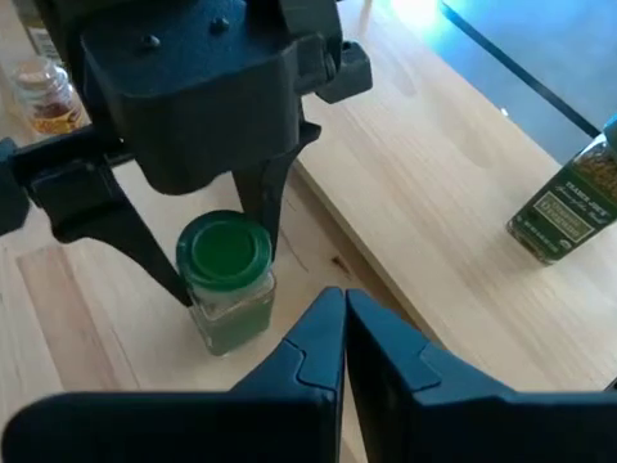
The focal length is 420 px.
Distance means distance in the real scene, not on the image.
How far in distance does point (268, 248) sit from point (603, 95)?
2.249 metres

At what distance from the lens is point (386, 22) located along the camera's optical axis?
1.383ft

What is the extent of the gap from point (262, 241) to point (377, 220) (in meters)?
0.119

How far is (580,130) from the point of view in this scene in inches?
67.78

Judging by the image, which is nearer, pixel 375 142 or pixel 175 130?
pixel 175 130

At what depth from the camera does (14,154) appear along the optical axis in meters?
0.144

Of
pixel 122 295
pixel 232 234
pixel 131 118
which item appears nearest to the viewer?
pixel 131 118

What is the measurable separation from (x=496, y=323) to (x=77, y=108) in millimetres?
360

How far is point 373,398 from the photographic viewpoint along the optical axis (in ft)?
0.251

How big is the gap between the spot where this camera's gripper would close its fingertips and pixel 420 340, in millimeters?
36

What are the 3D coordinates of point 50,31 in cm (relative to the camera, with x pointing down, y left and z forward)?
(-6.6, 8.6, 13.6)

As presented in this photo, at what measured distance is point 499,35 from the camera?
79.22 inches

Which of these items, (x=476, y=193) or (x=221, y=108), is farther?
(x=476, y=193)

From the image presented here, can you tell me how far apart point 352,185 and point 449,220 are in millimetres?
74

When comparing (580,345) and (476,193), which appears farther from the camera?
(476,193)

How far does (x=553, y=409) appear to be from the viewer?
3.4 cm

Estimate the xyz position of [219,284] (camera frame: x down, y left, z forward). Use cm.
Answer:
(2.4, 4.0, 18.6)

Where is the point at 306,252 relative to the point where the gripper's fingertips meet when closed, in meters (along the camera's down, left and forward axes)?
(-0.002, 0.011, 0.216)

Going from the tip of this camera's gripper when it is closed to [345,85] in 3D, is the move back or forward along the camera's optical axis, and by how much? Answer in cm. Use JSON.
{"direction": "forward", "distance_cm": 7.1}

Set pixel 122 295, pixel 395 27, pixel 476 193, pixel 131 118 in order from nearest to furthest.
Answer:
pixel 131 118, pixel 122 295, pixel 476 193, pixel 395 27

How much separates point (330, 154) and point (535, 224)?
152 mm

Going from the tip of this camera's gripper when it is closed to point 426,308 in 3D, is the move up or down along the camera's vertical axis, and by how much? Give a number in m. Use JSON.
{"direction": "down", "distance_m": 0.030}

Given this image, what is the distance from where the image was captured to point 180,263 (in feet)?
0.631

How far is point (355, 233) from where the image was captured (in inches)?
11.36

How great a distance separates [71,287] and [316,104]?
0.233m

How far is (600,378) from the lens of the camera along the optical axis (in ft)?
0.835

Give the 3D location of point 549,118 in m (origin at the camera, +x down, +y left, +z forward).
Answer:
(-0.470, -1.007, 1.733)
